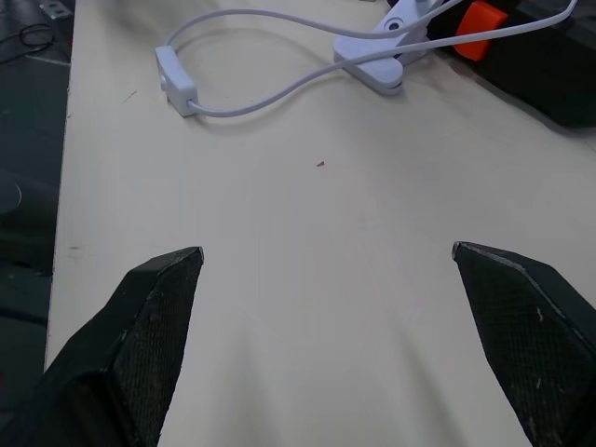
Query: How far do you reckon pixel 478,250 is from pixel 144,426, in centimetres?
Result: 8.3 centimetres
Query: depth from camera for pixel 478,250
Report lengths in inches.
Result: 3.6 inches
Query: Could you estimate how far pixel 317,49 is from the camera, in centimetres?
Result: 34.0 centimetres
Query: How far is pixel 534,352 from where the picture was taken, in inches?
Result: 2.7 inches
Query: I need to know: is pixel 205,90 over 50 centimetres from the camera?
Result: No
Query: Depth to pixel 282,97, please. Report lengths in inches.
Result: 11.7 inches
